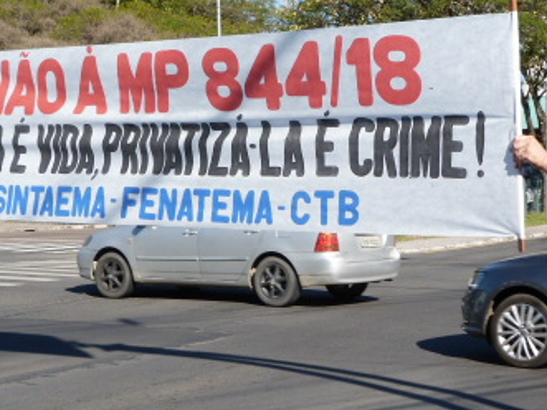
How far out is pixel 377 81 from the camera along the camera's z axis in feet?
18.3

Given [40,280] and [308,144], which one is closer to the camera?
[308,144]

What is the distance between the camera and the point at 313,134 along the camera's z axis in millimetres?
5790

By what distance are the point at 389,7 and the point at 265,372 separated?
33.1 m

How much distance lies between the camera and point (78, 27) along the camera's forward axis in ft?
173

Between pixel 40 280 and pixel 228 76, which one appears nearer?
pixel 228 76

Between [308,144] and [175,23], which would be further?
[175,23]

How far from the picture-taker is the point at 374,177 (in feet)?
18.3

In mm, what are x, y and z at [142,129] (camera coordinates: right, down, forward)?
(-657, -377, 6411)

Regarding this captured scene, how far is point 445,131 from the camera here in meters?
5.38

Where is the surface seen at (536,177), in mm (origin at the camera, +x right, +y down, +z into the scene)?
(12221, -1262, 59146)

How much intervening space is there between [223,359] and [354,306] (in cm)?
513

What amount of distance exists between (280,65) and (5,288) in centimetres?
1500

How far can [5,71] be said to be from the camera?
22.6 ft

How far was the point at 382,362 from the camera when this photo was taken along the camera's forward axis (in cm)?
1152

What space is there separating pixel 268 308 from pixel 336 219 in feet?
36.8

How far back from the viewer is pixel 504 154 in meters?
5.17

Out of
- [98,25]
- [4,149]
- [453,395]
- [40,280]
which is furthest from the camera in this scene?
[98,25]

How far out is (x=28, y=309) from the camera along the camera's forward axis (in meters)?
17.0

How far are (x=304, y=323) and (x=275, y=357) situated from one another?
9.84 ft

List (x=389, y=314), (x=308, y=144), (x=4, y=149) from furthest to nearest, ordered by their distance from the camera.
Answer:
(x=389, y=314) → (x=4, y=149) → (x=308, y=144)

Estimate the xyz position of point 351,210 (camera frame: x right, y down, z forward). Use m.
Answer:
(0.34, 0.03, 5.61)

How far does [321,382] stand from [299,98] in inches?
195
